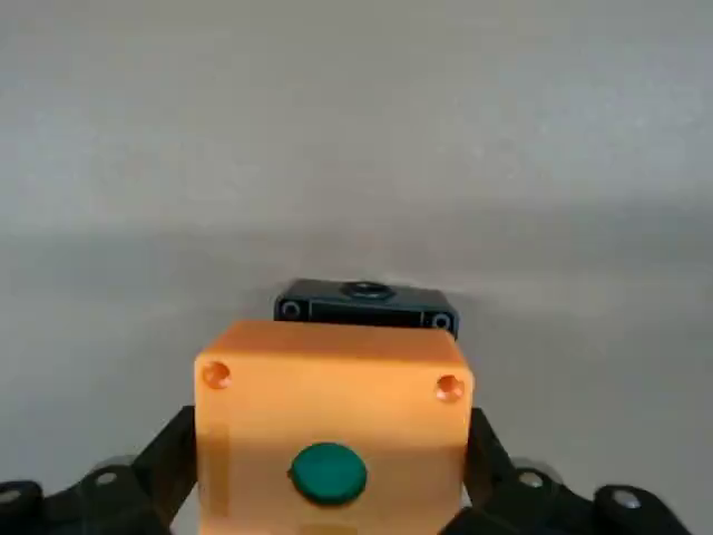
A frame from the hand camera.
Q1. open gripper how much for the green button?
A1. 0.022 m

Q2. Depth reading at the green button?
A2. 0.117 m

